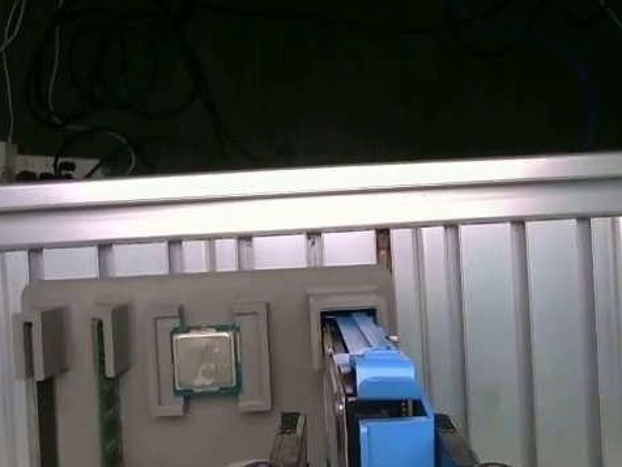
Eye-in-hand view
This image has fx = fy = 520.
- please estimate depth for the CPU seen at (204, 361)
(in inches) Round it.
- Looks like 11 in.
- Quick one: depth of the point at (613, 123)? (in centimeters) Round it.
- Estimated at 111 cm.
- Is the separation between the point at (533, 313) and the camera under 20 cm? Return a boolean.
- false
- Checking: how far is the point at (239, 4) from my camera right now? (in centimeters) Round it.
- It's about 112 cm away.
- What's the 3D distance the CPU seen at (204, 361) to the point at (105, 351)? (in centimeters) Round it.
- Close to 5 cm.
